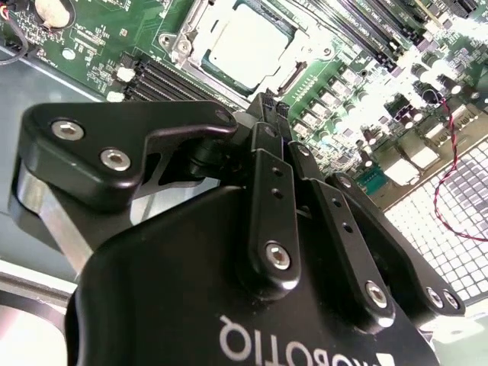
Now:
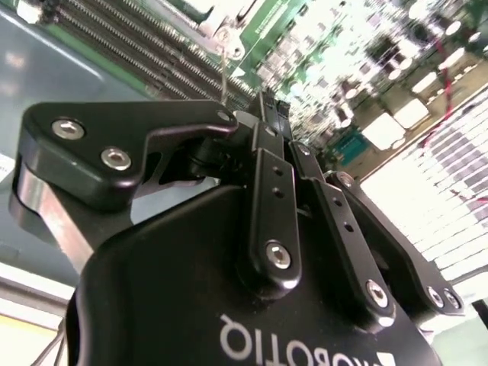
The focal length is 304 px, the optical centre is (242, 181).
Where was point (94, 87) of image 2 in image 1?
hidden
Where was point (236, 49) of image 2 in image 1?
hidden
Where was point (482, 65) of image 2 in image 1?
[482, 118]
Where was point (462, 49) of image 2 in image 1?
[465, 103]
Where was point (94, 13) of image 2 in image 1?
[162, 91]
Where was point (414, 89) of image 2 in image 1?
[426, 135]
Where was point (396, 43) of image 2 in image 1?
[410, 101]
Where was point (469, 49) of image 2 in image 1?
[470, 101]
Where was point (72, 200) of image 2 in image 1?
on the gripper
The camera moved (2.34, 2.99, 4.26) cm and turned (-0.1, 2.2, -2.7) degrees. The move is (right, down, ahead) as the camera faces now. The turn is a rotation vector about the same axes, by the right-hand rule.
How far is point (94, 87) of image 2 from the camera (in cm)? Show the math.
Same point in image 1: hidden, so can't triangulate
Depth ~ 19.6 cm
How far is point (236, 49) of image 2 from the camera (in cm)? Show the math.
Same point in image 1: hidden, so can't triangulate
Depth ~ 19.0 cm
